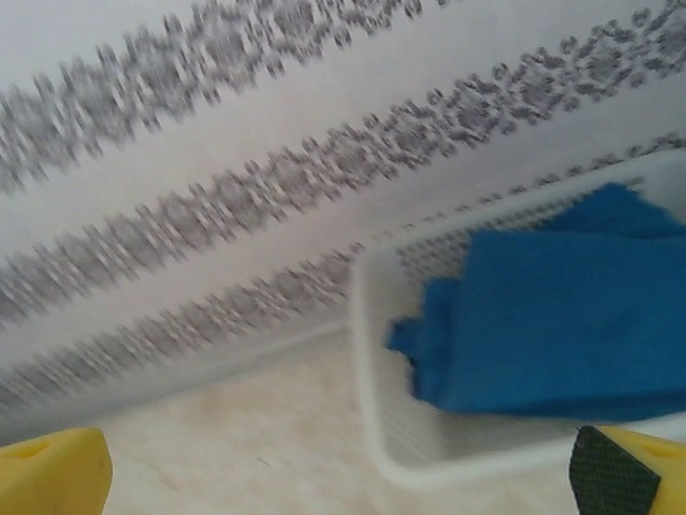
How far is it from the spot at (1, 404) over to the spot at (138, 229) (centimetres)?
36.2 cm
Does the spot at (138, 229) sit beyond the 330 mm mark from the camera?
Yep
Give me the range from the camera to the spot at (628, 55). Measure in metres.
0.426 m
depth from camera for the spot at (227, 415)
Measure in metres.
0.553 m
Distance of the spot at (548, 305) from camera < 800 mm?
Yep
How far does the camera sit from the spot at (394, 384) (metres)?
0.416 m
